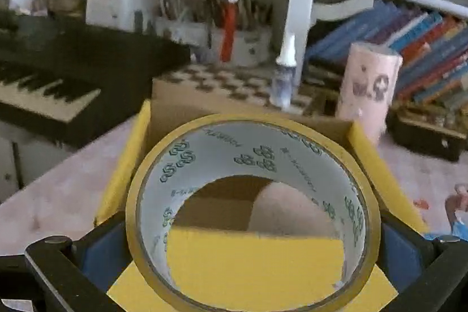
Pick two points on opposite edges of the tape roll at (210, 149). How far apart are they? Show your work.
Real span ≈ 7.8 cm
Edges: (126, 222), (380, 222)
Span in pixels = 380 - 126 = 254 px
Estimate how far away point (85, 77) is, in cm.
73.4
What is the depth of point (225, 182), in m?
0.493
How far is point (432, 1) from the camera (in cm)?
72.9
